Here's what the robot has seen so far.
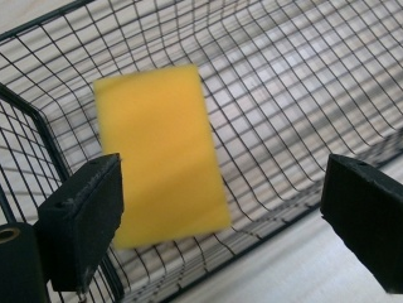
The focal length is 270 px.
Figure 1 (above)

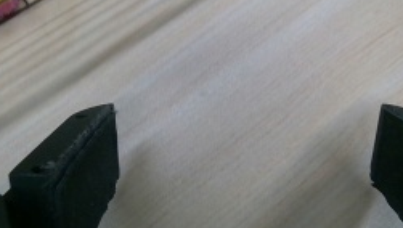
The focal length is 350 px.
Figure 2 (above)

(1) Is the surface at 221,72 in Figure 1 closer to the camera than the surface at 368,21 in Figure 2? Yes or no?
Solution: No.
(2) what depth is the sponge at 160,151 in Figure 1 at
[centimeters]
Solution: Around 16.5 centimetres.
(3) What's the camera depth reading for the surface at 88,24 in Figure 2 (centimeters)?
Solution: Around 13.0 centimetres.
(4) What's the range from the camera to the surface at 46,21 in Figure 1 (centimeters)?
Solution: Around 14.0 centimetres.
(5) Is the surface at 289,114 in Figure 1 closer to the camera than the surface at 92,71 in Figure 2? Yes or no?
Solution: No.
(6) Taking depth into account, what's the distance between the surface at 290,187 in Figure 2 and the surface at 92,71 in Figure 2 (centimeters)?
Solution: Around 7.8 centimetres.
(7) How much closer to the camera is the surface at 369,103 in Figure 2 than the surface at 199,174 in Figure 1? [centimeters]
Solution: 4.9 centimetres.
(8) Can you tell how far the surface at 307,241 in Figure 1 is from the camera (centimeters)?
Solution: Around 18.9 centimetres.
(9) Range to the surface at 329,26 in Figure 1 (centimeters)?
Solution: Around 22.7 centimetres.
